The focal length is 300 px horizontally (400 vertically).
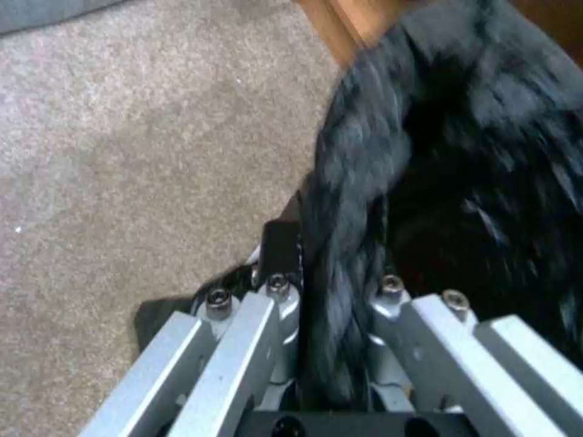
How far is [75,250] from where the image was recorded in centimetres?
28.6

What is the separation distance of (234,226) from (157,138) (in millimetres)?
122

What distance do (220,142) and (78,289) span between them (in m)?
0.20

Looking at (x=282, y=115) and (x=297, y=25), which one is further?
(x=297, y=25)

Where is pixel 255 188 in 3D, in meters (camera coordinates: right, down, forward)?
(-0.048, -0.029, 0.388)

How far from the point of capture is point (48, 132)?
1.018ft

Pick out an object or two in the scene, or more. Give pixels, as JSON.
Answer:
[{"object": "trash bin", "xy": [456, 152]}]

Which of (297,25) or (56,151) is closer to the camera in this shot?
(56,151)

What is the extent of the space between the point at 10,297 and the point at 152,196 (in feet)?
0.45

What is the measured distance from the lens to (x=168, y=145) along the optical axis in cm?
35.6

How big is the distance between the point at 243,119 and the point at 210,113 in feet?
0.15

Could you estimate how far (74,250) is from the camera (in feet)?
0.94

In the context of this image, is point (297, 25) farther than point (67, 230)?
Yes

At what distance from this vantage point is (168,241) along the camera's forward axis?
32.4 centimetres

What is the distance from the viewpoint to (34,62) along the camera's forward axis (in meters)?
0.33

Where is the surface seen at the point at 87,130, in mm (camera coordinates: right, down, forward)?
(-228, -73, 326)

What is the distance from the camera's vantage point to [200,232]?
342 mm

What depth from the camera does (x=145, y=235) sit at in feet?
1.04
